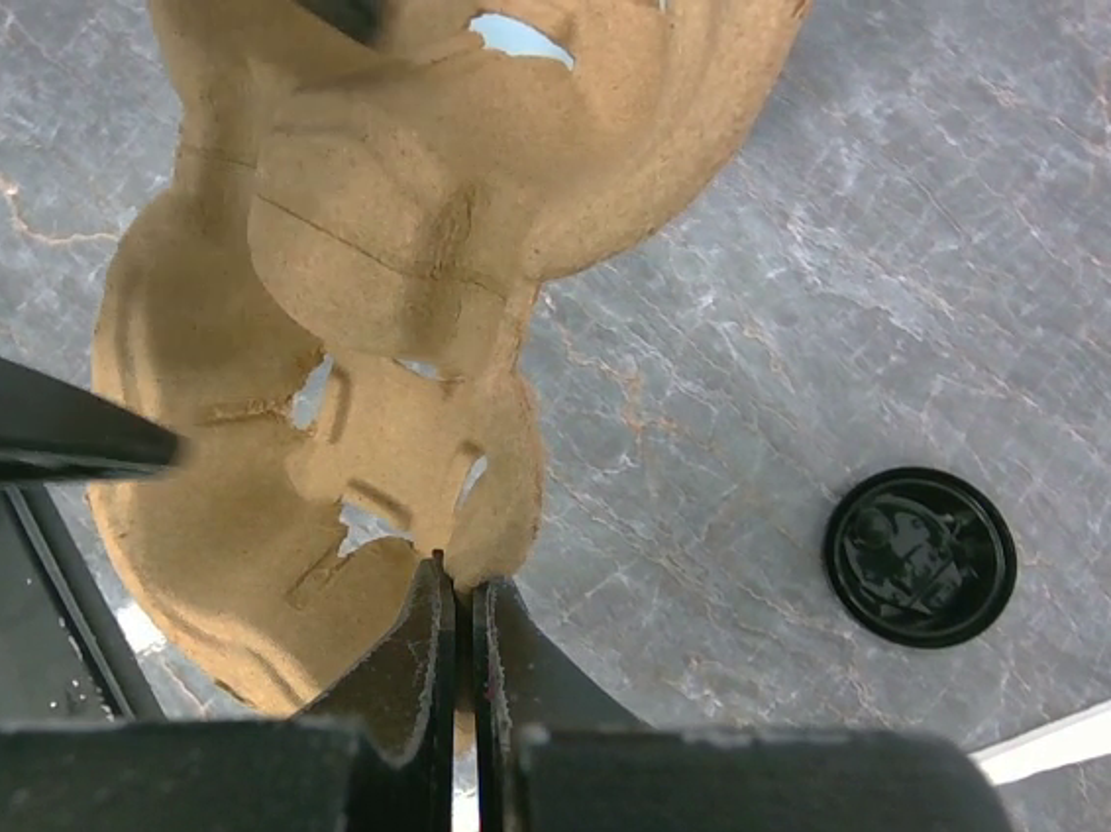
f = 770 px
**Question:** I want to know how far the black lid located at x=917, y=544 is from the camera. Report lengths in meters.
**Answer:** Depth: 0.393 meters.

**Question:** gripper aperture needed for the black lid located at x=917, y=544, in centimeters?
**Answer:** 8.8 centimeters wide.

